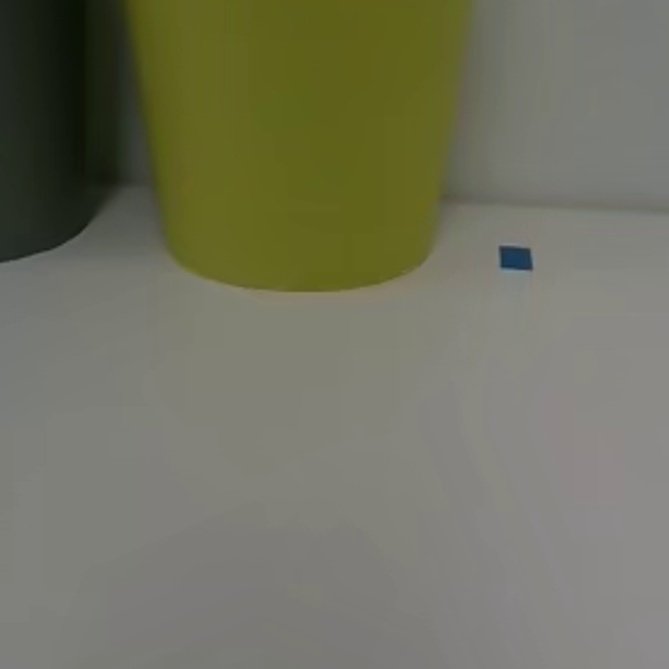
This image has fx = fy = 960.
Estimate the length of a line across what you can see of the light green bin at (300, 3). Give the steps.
Physical span ≈ 16.7 cm
Edge pixels: (132, 31), (465, 31)
Span in the image = 465 - 132 = 333 px
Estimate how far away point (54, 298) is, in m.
0.492
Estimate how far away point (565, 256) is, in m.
0.573
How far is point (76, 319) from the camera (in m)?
0.470
